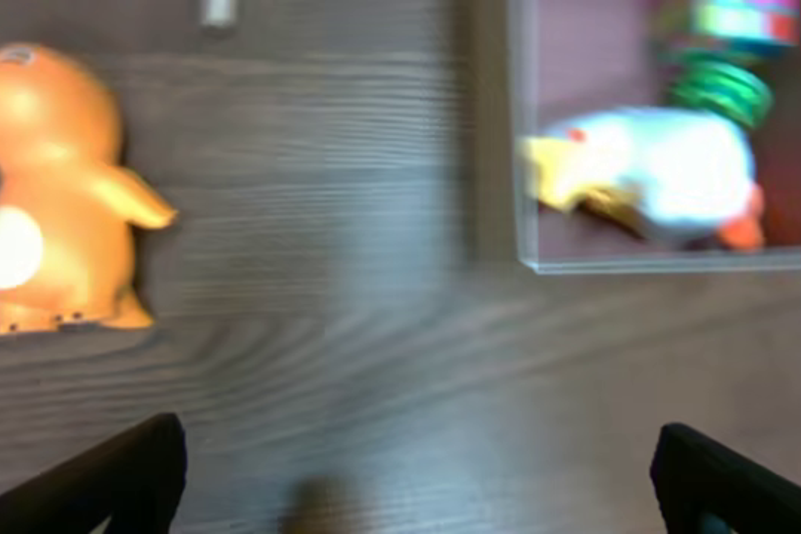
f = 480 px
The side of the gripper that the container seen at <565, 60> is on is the right.
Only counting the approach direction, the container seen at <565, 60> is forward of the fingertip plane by 290 mm.
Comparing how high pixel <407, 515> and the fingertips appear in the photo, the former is lower.
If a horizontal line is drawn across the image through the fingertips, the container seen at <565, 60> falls above it.
